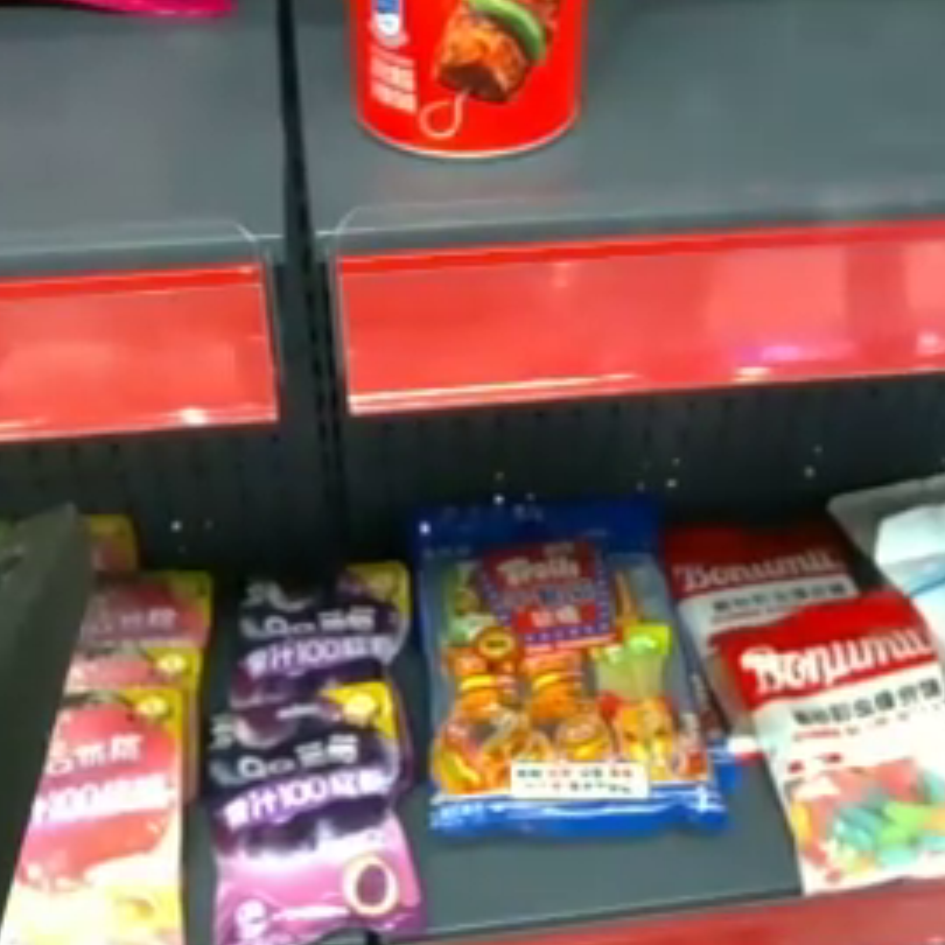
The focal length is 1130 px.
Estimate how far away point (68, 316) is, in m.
0.273
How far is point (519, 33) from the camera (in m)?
0.290
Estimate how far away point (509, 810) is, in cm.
61.1
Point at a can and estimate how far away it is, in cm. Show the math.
Pixel: (467, 29)
Edges: (351, 56), (579, 56)
Span in the image = 579 - 351 = 228 px
Real span ~ 6.2 cm
Distance from the camera = focal length * real span / span in the image = 1130 * 6.2 / 228 = 30.7 cm
